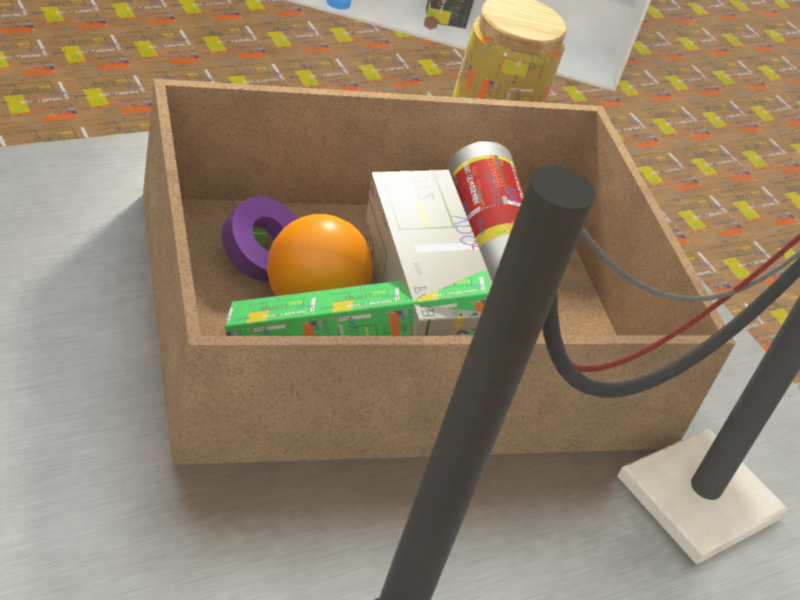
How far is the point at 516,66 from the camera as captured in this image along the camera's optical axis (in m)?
1.12

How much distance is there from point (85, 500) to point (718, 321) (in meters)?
0.47

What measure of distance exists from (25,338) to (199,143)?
0.745 feet

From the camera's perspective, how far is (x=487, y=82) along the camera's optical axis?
113.6cm

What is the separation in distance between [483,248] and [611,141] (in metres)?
0.19

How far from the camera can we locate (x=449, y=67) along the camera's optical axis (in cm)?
291.8

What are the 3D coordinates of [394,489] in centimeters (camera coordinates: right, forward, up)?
(-0.4, 88.8, -13.7)

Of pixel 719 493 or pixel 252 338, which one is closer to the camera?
pixel 252 338

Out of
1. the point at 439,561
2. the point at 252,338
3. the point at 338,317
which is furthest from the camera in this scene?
the point at 338,317

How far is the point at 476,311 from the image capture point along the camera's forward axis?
0.89 meters

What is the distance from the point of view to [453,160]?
1.03 metres

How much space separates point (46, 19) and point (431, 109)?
6.157ft

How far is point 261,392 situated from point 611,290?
377mm

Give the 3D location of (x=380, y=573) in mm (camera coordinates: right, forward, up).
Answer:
(-13, 832, -185)

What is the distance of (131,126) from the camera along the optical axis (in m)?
2.48

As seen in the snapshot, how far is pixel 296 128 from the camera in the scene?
1045 mm

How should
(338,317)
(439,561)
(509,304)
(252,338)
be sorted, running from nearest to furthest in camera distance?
(509,304), (439,561), (252,338), (338,317)

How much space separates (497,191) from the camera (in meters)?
0.99

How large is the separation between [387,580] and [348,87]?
84.00 inches

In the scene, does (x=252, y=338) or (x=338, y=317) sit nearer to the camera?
(x=252, y=338)

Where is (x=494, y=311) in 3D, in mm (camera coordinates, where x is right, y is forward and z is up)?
(44, 573, -5)

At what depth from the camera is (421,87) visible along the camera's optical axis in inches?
111.24
